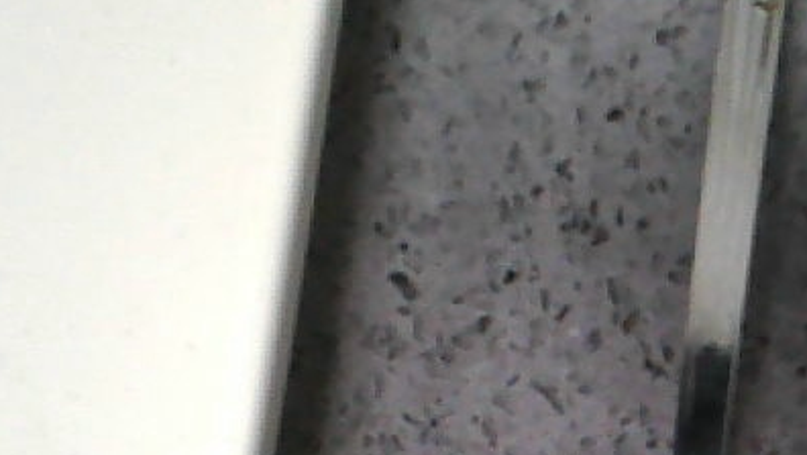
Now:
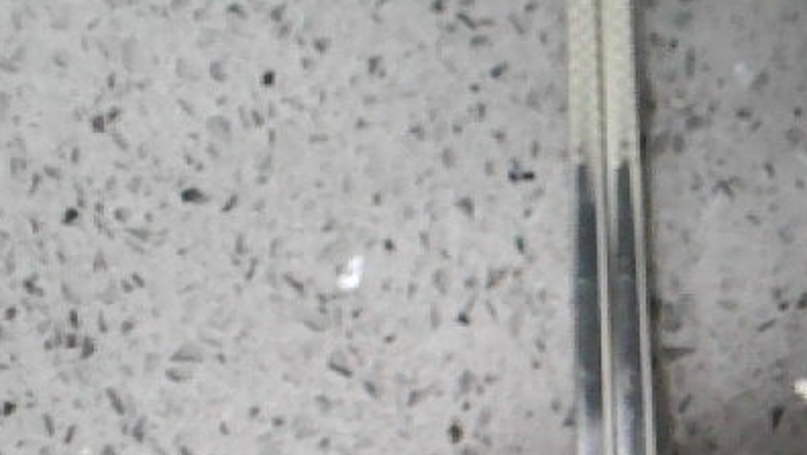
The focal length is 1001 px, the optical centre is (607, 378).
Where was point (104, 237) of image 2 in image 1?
[646, 139]
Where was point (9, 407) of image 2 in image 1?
[517, 274]
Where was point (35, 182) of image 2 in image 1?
[594, 78]
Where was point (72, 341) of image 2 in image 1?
[591, 226]
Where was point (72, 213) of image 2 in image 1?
[621, 111]
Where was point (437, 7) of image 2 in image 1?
out of view
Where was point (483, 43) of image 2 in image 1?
out of view
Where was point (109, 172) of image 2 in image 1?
[664, 82]
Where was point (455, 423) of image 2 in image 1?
out of view
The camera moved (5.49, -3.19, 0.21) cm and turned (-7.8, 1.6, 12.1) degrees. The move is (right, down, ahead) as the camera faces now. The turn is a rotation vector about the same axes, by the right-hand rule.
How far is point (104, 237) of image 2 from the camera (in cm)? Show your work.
Same point in image 1: (646, 139)
Lens distortion: small
Without the rotation = (646, 139) rotated by (7.8, -1.6, -12.1) degrees = (551, -10)
Shift in x = 551 - 104 = 447 px
Pixels from centre = 551 - 607 = -56 px
Depth = (focal length · move right - pixels from centre · move ahead) / shift = (1001 · 5.49 - (-56) · 0.21) / 447 = (5495.49 - (-11.76)) / 447 = 5507.25 / 447 = 12.3 cm
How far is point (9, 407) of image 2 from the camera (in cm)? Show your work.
Same point in image 1: (517, 274)
Lens distortion: small
Without the rotation = (517, 274) rotated by (7.8, -1.6, -12.1) degrees = (452, 159)
Shift in x = 452 - 9 = 443 px
Pixels from centre = 452 - 607 = -155 px
Depth = (focal length · move right - pixels from centre · move ahead) / shift = (1001 · 5.49 - (-155) · 0.21) / 443 = (5495.49 - (-32.55)) / 443 = 5528.04 / 443 = 12.5 cm
